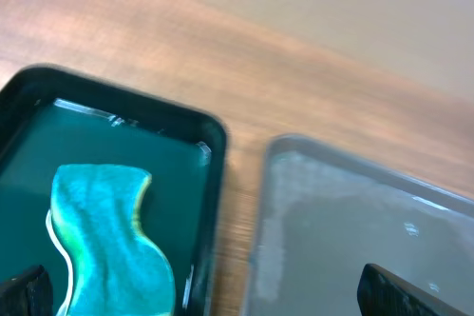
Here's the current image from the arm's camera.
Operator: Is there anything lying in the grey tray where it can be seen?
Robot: No, the part of the grey tray in view looks empty.
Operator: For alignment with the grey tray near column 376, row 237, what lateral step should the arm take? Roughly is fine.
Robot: right by 171 mm
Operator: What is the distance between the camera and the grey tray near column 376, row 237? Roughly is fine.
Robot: approximately 306 mm
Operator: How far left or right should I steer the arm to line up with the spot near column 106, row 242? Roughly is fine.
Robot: left by 64 mm
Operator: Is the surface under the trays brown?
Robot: Yes, it is brown.
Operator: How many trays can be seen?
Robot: There are two trays in view.
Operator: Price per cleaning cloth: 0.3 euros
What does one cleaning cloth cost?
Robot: One cleaning cloth costs 0.3 euros.
